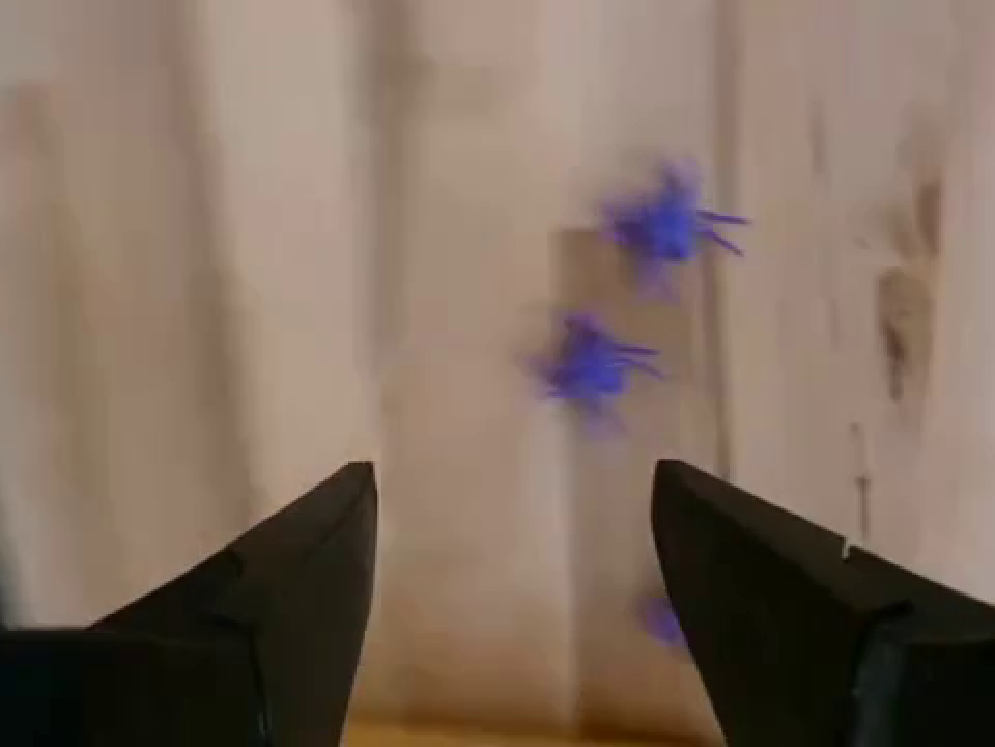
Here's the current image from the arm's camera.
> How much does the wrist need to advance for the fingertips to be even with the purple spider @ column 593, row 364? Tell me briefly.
Estimated 6.7 cm.
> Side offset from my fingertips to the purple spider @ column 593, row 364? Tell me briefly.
2.4 cm right, more or less.
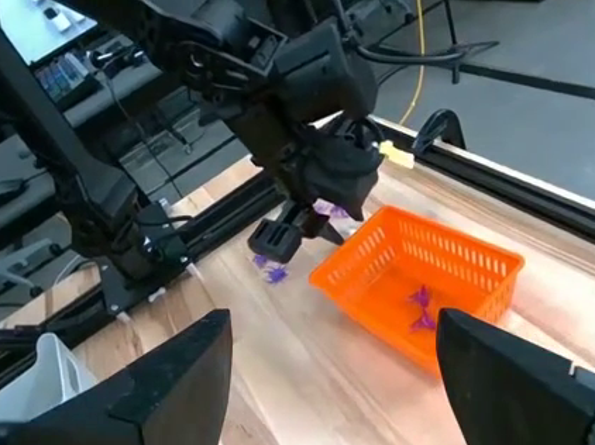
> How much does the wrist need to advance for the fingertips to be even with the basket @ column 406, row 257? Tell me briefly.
Estimated 33.4 cm.
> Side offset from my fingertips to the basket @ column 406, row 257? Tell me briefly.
9.9 cm right, more or less.
